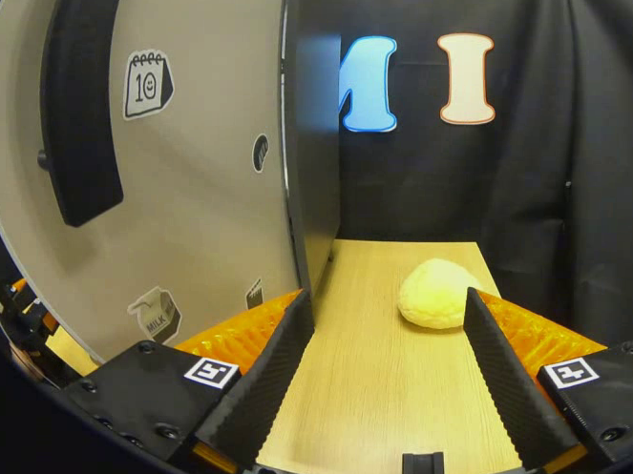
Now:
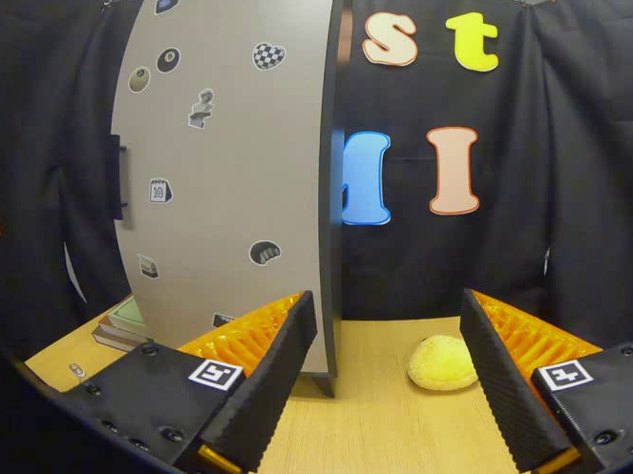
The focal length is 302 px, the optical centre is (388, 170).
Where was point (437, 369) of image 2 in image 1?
[427, 300]
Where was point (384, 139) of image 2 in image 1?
[390, 43]
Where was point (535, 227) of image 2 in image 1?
[556, 149]
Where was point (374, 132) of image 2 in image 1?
[379, 36]
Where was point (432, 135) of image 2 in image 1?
[443, 41]
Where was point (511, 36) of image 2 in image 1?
out of view
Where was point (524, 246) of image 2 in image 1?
[544, 167]
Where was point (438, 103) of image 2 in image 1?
[450, 12]
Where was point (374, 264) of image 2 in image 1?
[376, 180]
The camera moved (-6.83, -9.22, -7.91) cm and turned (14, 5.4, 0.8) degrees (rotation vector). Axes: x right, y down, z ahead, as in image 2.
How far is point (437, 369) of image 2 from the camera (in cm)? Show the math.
Same point in image 1: (427, 300)
Lens distortion: too large to triangulate
Depth ≈ 48.8 cm
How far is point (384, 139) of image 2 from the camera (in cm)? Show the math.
Same point in image 1: (390, 43)
Lens distortion: too large to triangulate
Depth ≈ 90.6 cm
